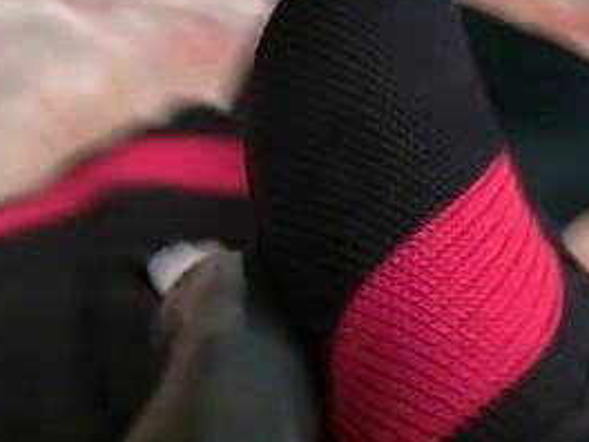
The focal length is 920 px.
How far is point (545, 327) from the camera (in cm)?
6.2
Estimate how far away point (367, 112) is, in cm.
6.8
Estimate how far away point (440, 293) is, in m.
0.062
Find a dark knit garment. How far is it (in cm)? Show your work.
Position in the image: (411, 260)
Edge pixels: (289, 307), (547, 236)
Apparent size = sqrt((547 - 289)^2 + (307 - 236)^2) = 268 px
Actual size: about 2.0 cm
Distance = focal length * actual size / apparent size = 920 * 2.0 / 268 = 6.9 cm
